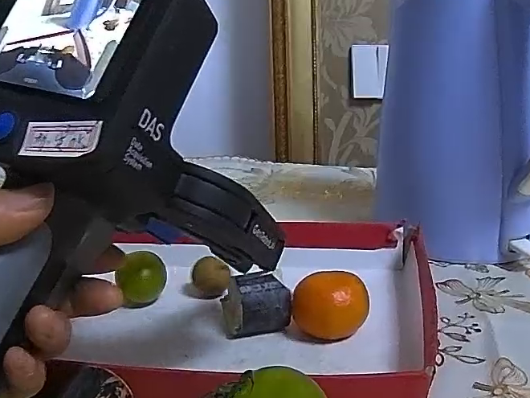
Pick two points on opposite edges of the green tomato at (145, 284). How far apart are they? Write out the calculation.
True size ≈ 3.5 cm
Endpoints: (130, 253), (154, 301)
Size in pixels = √((154 - 130)² + (301 - 253)²) = 54 px
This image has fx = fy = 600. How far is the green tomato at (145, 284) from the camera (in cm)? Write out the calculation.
Depth = focal length · true size / size in pixels = 600 · 3.5 / 54 = 38.9 cm
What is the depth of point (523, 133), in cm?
40.4
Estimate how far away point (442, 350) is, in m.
0.332
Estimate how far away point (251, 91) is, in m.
1.042
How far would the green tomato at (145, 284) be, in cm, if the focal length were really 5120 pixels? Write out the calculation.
Depth = focal length · true size / size in pixels = 5120 · 3.5 / 54 = 331.9 cm
